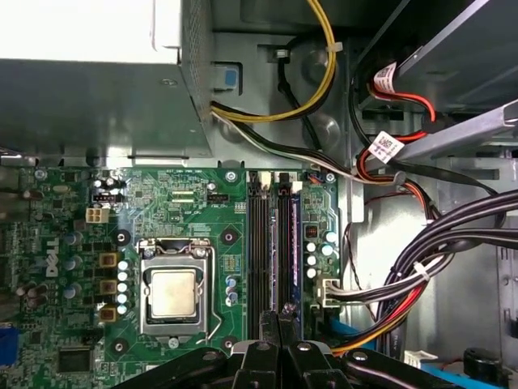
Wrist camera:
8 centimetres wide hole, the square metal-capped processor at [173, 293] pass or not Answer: Yes
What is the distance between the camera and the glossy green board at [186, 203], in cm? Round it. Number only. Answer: 23
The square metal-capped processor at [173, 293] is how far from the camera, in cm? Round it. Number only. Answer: 22
